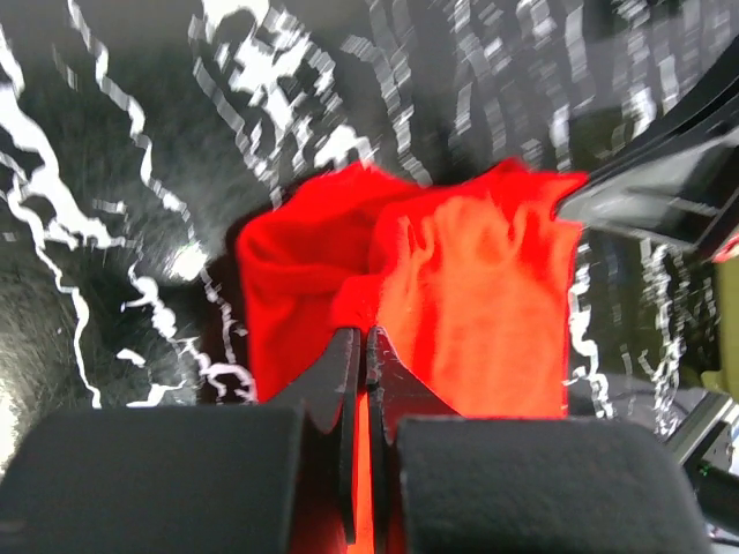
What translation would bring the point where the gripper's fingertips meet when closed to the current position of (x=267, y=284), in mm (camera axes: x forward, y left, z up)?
(50, 44, 18)

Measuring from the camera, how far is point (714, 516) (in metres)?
0.480

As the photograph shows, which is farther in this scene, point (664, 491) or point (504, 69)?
point (504, 69)

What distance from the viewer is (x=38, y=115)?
0.536ft

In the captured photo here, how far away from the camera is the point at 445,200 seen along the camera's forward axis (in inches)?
8.80

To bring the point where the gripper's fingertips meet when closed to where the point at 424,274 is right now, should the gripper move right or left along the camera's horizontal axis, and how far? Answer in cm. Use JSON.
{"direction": "right", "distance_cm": 2.7}

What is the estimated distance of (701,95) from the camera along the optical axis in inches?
8.98

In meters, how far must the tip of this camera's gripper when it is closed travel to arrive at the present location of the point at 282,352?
0.064

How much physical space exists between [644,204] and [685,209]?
0.022 meters

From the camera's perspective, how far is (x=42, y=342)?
0.170m

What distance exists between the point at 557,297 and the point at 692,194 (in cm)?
8.6

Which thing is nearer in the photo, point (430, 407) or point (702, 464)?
point (430, 407)

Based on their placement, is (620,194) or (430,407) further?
(620,194)

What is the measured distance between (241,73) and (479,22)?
6.41 inches

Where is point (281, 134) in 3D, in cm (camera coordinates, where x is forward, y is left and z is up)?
(21.5, 4.3, 7.0)

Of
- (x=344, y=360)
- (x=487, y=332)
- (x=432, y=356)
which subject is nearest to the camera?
(x=344, y=360)

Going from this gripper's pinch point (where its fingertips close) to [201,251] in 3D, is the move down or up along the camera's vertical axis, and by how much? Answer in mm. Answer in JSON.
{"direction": "up", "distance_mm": 33}

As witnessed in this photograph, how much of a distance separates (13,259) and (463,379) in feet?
0.649

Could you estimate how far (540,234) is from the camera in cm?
24.5

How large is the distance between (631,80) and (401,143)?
260 millimetres

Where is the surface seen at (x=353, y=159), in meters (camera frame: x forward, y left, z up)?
(0.238, 0.009, 0.064)

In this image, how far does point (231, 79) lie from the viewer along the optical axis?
0.656ft

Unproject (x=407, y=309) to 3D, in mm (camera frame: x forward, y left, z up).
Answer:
(205, -16, -13)

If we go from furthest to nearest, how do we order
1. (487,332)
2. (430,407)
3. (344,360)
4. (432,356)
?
(487,332) > (432,356) > (344,360) > (430,407)

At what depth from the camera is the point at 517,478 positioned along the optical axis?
3.1 centimetres

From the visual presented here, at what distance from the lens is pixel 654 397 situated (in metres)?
0.459

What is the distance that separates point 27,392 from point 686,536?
0.208m
